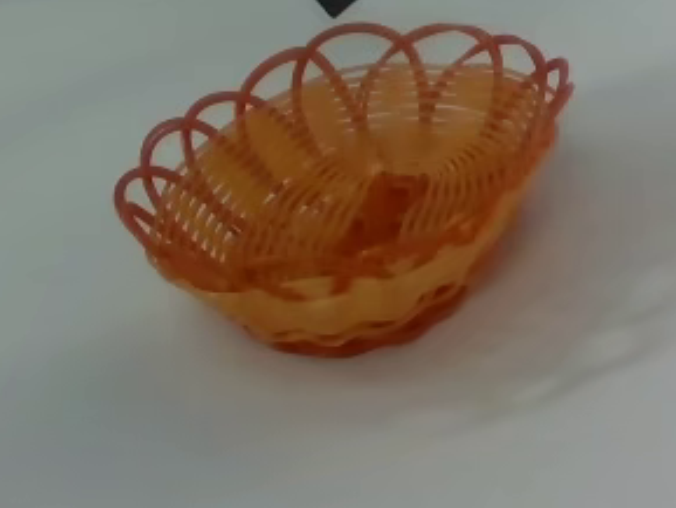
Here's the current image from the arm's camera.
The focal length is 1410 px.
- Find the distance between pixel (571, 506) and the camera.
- 33.4 cm
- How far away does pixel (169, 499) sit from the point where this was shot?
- 36.0 cm
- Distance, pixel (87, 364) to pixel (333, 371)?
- 7.9 cm
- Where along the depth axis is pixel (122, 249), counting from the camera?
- 49.4 cm
